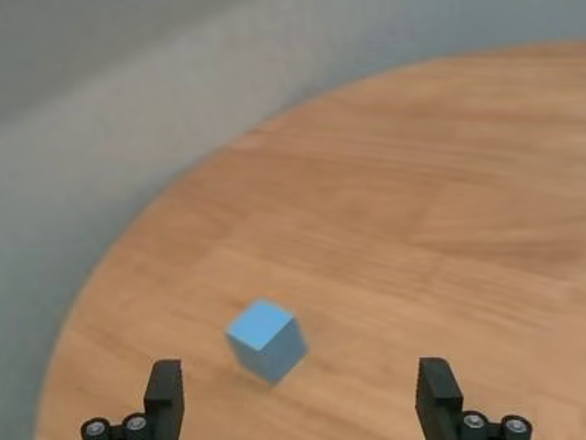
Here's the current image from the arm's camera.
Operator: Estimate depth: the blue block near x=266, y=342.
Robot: Approx. 325 mm
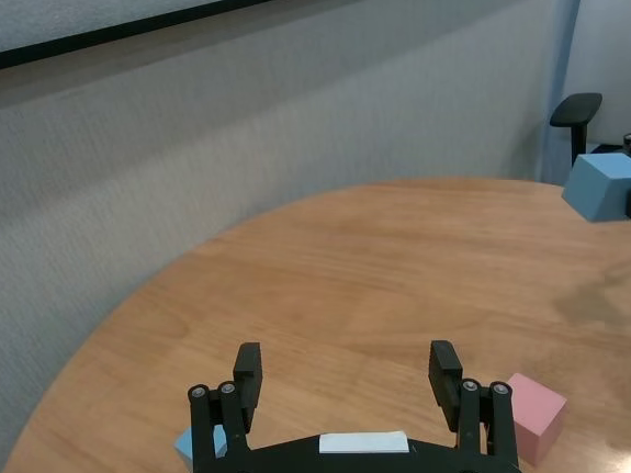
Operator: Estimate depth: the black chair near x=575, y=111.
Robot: Approx. 1065 mm
